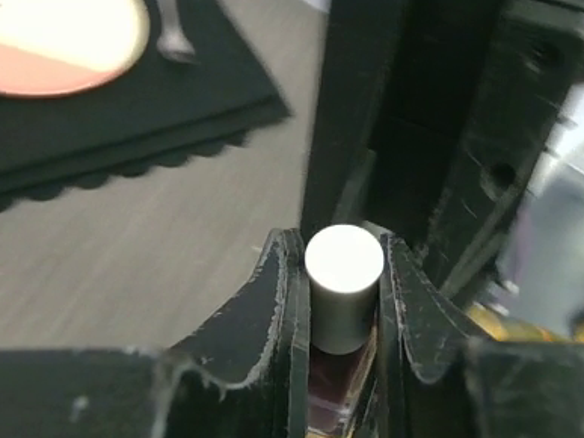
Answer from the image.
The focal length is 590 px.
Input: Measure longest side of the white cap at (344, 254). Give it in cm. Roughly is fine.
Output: About 3cm.
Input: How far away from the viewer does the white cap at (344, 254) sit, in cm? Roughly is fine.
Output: About 12cm.
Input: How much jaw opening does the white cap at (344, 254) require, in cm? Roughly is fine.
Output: About 1cm.
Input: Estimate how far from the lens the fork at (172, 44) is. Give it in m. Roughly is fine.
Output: About 0.61m.
